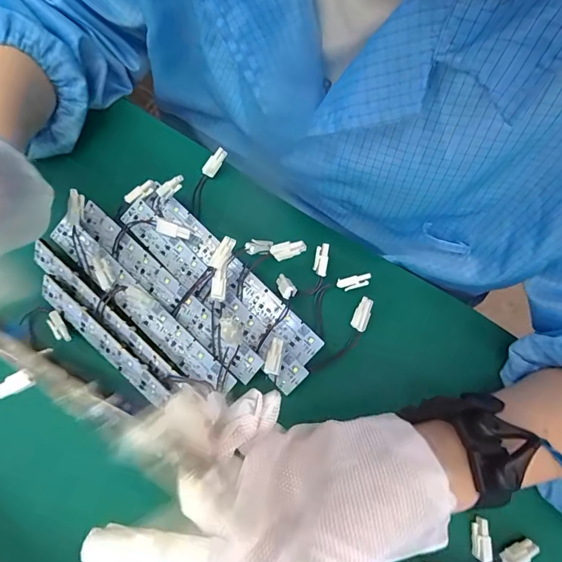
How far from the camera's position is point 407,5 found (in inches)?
6.79

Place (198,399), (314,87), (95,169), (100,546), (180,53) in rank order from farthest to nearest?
1. (95,169)
2. (180,53)
3. (198,399)
4. (314,87)
5. (100,546)

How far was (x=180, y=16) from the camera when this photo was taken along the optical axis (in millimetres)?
273

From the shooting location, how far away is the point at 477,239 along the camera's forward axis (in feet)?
0.906

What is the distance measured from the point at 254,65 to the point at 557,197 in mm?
192

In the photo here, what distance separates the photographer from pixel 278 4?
20.8 cm

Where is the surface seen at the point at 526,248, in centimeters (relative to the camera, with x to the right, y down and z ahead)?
(15.3, -2.0, 24.3)

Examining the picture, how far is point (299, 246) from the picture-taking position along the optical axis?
10.97 inches

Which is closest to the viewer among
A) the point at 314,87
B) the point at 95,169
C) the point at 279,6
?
the point at 279,6

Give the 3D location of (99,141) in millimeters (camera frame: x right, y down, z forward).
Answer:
(-178, -137, 384)

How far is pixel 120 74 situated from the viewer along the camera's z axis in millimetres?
358

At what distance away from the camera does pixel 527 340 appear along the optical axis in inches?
10.32

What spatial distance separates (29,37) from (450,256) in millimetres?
356

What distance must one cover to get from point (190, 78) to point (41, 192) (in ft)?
0.529

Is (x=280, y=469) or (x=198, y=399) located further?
(x=198, y=399)

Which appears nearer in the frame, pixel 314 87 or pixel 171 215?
pixel 314 87

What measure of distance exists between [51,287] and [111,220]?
0.223ft

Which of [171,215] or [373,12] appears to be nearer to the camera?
[373,12]

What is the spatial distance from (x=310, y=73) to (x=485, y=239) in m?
0.161

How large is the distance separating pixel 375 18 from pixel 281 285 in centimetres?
18.0

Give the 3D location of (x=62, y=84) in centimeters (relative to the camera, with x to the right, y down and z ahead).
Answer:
(-17.6, -15.9, 31.5)

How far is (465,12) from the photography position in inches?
6.39

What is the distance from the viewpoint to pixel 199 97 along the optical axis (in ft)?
1.137
